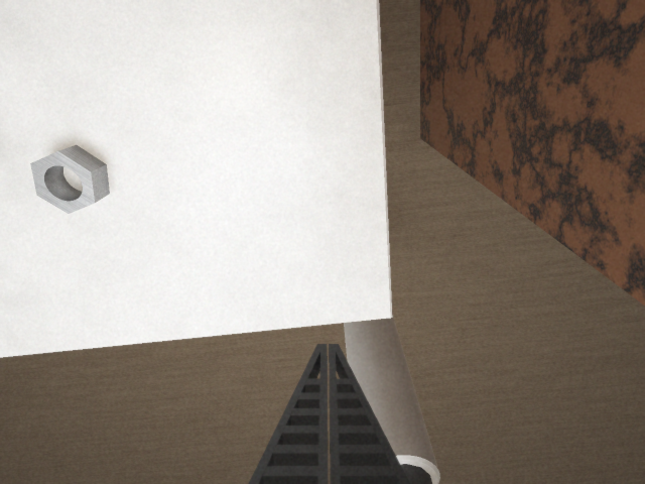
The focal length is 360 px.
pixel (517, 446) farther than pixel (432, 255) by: 43 cm
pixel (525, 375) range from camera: 142 cm
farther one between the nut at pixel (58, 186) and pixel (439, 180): pixel (439, 180)
